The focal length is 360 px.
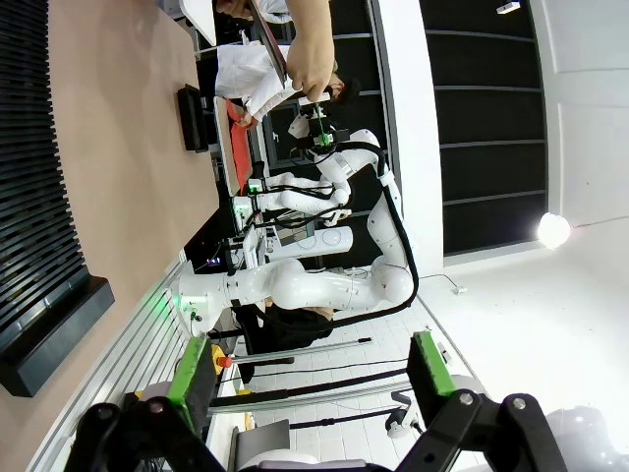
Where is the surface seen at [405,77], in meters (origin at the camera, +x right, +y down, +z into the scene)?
(1.276, -2.293, 4.514)

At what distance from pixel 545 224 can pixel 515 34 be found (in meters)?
3.774

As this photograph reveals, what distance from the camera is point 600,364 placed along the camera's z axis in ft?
9.095

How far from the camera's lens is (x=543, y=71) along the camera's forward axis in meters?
4.666

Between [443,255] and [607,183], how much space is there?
9.779 ft

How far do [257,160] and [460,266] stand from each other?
365.3 cm

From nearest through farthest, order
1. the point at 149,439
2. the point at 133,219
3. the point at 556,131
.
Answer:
the point at 149,439
the point at 133,219
the point at 556,131

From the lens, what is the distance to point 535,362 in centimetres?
318.3

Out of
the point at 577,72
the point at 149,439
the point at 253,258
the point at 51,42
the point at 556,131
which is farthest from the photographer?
the point at 556,131

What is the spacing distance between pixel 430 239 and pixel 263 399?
4.962 m

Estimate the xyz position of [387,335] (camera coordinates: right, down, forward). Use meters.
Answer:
(0.922, 1.183, 4.297)

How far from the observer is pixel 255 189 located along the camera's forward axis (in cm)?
265.8

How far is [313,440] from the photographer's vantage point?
290.6cm

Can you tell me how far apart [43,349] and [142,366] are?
57.7cm

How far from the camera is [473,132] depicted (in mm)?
5032

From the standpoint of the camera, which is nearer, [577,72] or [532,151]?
[577,72]

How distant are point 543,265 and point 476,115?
8.708 feet

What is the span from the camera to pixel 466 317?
425.1cm

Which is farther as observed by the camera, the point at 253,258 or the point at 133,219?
the point at 253,258

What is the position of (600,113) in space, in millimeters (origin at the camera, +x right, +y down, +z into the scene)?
(4128, -1838, 3681)

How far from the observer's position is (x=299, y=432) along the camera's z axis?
118.63 inches

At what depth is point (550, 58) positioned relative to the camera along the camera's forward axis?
4369 millimetres

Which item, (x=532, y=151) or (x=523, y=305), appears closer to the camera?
(x=523, y=305)
